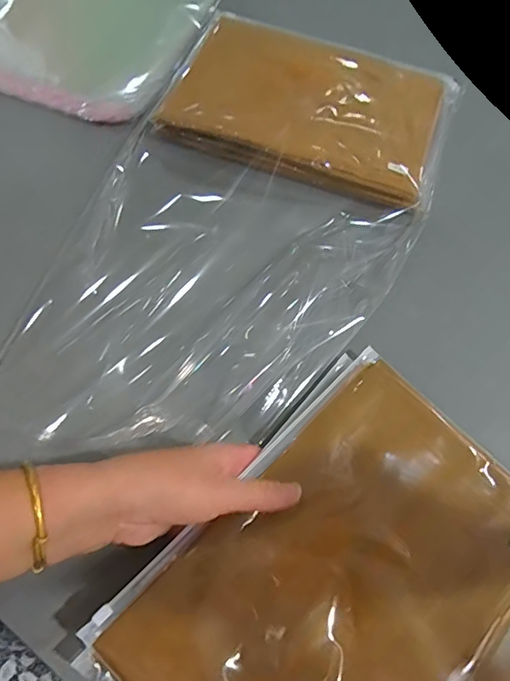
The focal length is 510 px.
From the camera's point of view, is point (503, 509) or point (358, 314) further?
point (358, 314)

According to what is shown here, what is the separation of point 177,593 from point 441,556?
0.183 metres

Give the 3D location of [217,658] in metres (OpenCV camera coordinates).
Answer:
(-0.024, 0.200, 0.321)

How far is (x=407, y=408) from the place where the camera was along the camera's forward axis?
0.406 metres

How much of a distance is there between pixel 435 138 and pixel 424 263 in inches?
5.14

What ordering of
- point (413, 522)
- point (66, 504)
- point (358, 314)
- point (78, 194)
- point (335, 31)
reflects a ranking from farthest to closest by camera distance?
point (335, 31)
point (78, 194)
point (358, 314)
point (413, 522)
point (66, 504)

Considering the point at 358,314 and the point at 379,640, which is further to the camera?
the point at 358,314

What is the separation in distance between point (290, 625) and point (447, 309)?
0.368 m

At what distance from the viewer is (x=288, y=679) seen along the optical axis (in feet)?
1.051

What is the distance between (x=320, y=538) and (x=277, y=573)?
38mm

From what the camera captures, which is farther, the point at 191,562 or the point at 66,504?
the point at 191,562

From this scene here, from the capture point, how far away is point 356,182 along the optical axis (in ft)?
1.646

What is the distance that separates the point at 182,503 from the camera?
0.312 metres

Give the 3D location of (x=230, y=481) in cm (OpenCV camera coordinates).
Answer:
(-1.6, 9.3, 33.7)

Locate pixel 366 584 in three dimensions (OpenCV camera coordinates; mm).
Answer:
(76, 166, 347)

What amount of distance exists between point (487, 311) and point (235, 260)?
29.0 cm

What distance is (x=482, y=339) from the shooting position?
55.2cm

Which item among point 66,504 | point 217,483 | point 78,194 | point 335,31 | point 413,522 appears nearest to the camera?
point 66,504

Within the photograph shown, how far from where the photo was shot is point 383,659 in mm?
329

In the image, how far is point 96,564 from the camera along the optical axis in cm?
36.6

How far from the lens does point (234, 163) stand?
51.0cm

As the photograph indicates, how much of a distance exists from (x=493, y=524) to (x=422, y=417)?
9.0 centimetres

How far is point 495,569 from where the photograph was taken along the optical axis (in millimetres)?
355
